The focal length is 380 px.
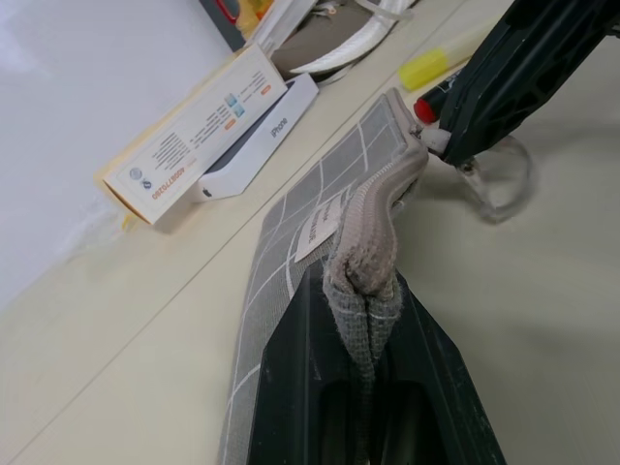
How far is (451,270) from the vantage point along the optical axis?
0.498 feet

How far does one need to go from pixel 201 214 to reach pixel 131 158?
0.271 feet

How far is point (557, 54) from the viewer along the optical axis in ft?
0.397

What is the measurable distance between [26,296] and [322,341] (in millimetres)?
657

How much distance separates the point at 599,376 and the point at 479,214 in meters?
0.082

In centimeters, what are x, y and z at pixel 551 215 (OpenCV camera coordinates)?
(9.2, -0.8, 14.4)

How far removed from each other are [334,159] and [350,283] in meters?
0.152

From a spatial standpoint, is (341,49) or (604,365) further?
(341,49)

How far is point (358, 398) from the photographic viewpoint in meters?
0.062

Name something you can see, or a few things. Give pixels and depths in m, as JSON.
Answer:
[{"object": "fabric", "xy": [360, 253], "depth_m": 0.068}]

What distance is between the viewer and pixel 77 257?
538mm

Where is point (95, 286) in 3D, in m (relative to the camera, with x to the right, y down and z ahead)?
(-0.235, 0.056, 0.418)

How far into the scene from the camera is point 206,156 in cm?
38.0

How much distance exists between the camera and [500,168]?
0.178 metres

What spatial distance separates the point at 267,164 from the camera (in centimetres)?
38.2

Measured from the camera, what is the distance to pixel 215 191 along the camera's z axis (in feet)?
1.244

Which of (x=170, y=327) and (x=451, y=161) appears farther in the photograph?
(x=170, y=327)

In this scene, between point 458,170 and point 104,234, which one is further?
point 104,234
